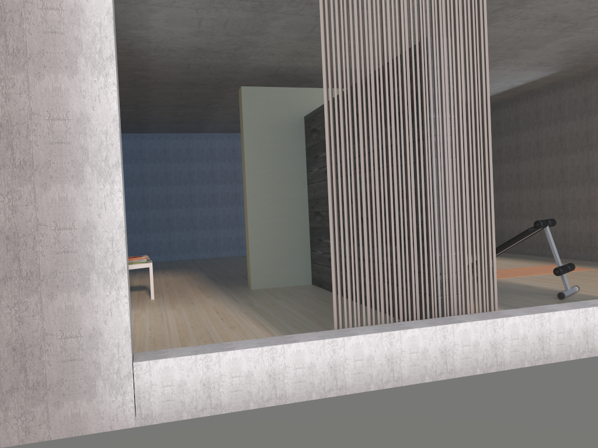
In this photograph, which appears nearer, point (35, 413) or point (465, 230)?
point (35, 413)

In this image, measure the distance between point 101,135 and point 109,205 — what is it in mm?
325

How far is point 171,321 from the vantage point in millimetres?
4685

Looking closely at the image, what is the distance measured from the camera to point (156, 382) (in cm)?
250

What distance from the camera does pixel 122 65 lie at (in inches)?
240

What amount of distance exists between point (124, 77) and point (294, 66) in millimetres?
2186

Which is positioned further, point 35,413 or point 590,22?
point 590,22

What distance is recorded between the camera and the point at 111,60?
7.94 feet

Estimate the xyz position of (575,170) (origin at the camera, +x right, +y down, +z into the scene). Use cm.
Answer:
(420, -81, 786)

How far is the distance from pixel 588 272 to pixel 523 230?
8.23 feet

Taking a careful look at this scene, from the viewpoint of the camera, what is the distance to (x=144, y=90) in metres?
7.38

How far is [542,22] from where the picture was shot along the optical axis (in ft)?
17.4

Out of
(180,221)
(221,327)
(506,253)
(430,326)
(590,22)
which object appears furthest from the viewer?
(180,221)

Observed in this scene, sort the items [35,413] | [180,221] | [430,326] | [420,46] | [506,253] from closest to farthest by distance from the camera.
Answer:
[35,413] < [430,326] < [420,46] < [506,253] < [180,221]

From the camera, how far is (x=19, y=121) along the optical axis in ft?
7.59

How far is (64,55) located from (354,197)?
1647mm

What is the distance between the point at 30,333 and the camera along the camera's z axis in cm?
234

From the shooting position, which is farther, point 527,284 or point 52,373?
point 527,284

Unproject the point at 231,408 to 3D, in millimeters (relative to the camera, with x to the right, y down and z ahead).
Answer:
(-339, 925, 2601)

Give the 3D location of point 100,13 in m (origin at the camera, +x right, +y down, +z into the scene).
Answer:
(-0.92, -0.98, 2.40)

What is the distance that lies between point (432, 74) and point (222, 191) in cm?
830

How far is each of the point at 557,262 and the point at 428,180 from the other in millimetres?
2623

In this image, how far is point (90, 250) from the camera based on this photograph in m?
2.40
